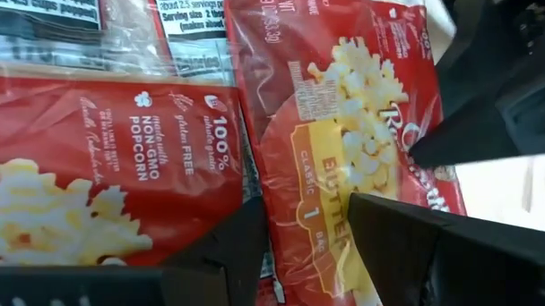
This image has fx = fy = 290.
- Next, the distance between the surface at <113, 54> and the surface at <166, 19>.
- About 2.1 cm
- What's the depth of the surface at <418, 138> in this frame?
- About 11.8 cm
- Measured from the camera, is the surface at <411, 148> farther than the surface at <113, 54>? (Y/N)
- Y
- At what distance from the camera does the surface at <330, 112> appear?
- About 10.8 cm
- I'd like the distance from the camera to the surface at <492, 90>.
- About 10.5 cm
